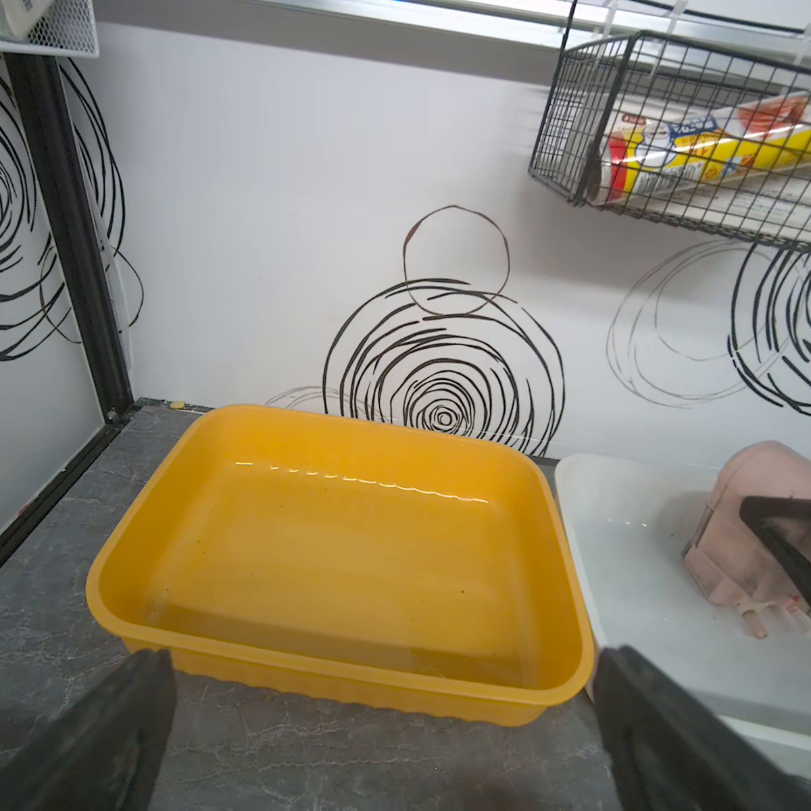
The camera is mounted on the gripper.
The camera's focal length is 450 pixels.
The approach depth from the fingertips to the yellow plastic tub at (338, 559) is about 255 millimeters.
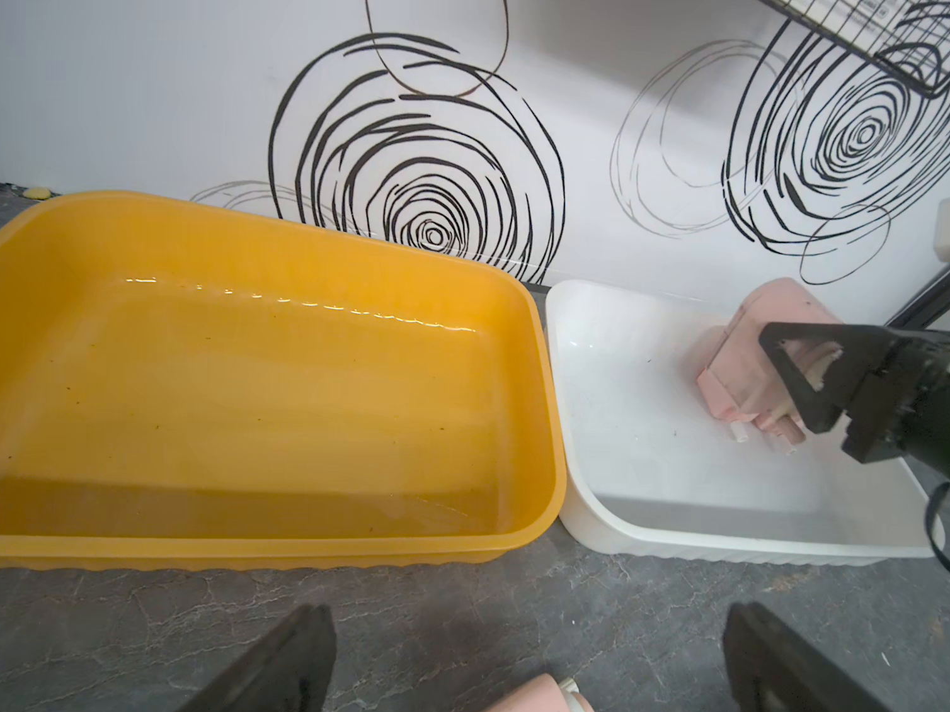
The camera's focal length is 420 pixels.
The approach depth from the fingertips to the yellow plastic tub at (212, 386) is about 213 millimeters.
